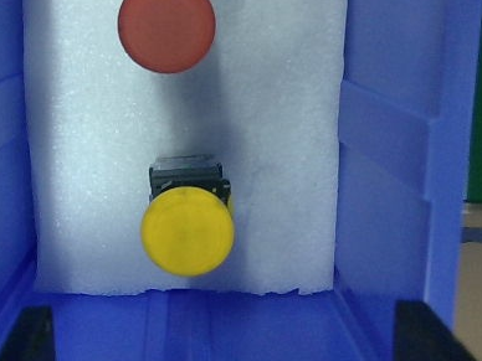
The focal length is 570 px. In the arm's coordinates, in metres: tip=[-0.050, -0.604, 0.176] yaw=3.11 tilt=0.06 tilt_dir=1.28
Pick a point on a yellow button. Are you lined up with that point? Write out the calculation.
Yellow button: at (186, 227)
Where the gripper would land: (208, 228)
Offset right in the image ≈ -0.009 m
Offset up in the image ≈ 0.001 m
Image right, in the arm's axes = (cos(yaw), sin(yaw)) = (cos(3.11), sin(3.11)) = (-1.000, 0.032)
Image up, in the arm's axes = (-sin(yaw), cos(yaw)) = (-0.032, -1.000)
Move = offset right · image right + offset up · image up = -0.009 · (-1.000, 0.032) + 0.001 · (-0.032, -1.000) = (0.009, -0.001) m
New position = tip + move = (-0.050, -0.604) + (0.009, -0.001) = (-0.041, -0.605) m
Length of the move = √(0.009² + (-0.001)²) = 0.009 m
Lined up (within 0.02 m)? 0.009 < 0.02, so yes
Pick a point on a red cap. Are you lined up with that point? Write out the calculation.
Red cap: at (167, 19)
Where the gripper would land: (208, 228)
Offset right in the image ≈ -0.016 m
Offset up in the image ≈ 0.085 m
Image right, in the arm's axes = (cos(yaw), sin(yaw)) = (cos(3.11), sin(3.11)) = (-1.000, 0.032)
Image up, in the arm's axes = (-sin(yaw), cos(yaw)) = (-0.032, -1.000)
Move = offset right · image right + offset up · image up = -0.016 · (-1.000, 0.032) + 0.085 · (-0.032, -1.000) = (0.013, -0.086) m
New position = tip + move = (-0.050, -0.604) + (0.013, -0.086) = (-0.037, -0.690) m
Length of the move = √(0.013² + (-0.086)²) = 0.087 m
Lined up (within 0.02 m)? 0.087 ≥ 0.02, so no
